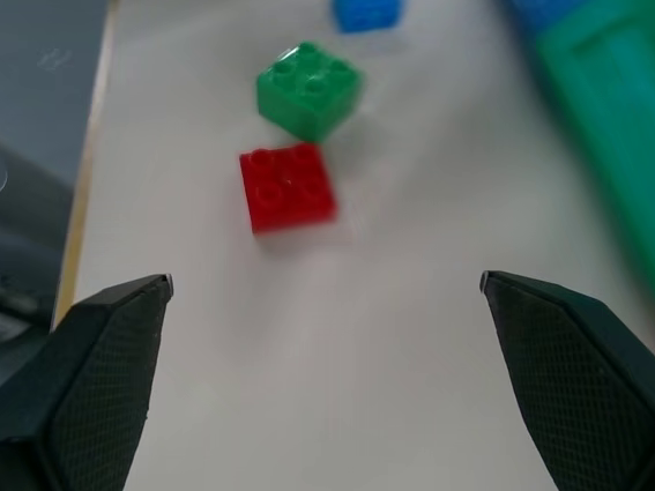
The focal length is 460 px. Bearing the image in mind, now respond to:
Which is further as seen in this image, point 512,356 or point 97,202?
point 97,202

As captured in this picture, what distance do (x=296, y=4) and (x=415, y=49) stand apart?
6.8cm

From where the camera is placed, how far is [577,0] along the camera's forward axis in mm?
179

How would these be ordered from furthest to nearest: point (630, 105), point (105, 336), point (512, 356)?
point (630, 105) > point (512, 356) > point (105, 336)

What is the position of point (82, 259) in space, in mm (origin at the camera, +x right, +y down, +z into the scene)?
(-92, 5, 166)

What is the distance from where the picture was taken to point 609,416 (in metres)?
0.064

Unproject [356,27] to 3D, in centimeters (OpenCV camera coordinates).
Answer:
(1.4, -11.0, 23.0)

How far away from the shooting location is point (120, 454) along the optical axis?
0.235 ft

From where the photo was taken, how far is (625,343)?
0.068m

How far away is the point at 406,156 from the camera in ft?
0.655

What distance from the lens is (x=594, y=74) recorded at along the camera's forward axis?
6.83 inches

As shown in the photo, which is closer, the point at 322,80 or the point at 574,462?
the point at 574,462

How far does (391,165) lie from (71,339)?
154 millimetres

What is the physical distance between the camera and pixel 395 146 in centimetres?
20.2

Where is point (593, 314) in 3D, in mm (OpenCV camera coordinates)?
(42, 11, 74)

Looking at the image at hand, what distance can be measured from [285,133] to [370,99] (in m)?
0.044

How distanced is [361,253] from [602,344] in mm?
111

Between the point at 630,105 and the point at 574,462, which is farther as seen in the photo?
the point at 630,105

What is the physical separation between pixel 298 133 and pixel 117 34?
4.25 inches

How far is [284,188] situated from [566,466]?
12.7 centimetres

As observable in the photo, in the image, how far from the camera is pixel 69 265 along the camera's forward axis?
6.41 inches

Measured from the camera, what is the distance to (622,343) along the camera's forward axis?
68mm

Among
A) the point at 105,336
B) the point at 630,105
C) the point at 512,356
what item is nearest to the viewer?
the point at 105,336
